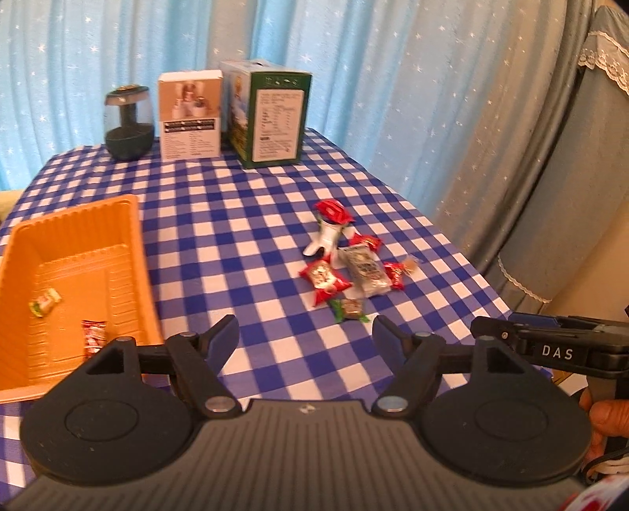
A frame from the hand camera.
The depth at pixel <359, 331> is 33 centimetres.
Depth comparison of pixel <134, 207> and pixel <185, 102>: the farther is pixel <185, 102>.
In this image, the depth of pixel <201, 151> is roughly 59 centimetres.
Of the two, pixel <489, 363> and pixel <151, 156>, the one nearest the camera is pixel <489, 363>.
